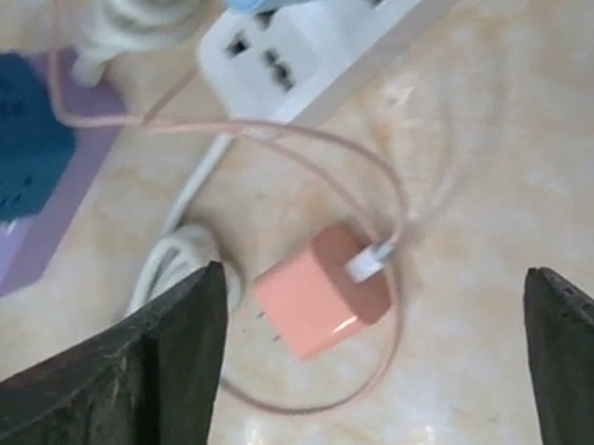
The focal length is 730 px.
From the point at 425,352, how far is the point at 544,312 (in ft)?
0.613

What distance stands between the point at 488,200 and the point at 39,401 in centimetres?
20.9

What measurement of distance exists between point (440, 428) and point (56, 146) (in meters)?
0.208

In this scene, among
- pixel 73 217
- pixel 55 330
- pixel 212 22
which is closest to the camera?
pixel 212 22

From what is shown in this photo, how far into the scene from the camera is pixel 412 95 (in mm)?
273

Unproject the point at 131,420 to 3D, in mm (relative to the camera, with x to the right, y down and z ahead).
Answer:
(-20, 24, 95)

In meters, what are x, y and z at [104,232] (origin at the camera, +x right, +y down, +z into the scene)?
(-0.102, 0.005, 0.411)

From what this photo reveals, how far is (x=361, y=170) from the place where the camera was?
297 millimetres

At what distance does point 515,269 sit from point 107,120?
19.4cm

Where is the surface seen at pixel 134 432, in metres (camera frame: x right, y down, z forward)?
(-0.020, 0.026, 0.097)

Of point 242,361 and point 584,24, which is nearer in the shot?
point 584,24

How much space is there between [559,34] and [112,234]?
0.263m

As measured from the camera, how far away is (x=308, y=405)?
35.8cm

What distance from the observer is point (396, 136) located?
0.282 metres

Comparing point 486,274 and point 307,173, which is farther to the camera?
point 307,173

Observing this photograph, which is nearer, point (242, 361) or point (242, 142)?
point (242, 142)

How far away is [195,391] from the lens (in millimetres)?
125

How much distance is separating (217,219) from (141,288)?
0.052m

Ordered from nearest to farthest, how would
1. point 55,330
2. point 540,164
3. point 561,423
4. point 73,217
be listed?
point 561,423, point 540,164, point 73,217, point 55,330

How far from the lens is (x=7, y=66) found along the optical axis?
344mm

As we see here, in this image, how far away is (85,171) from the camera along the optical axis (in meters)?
0.387

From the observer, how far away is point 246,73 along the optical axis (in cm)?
27.8

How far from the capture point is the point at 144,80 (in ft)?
1.167
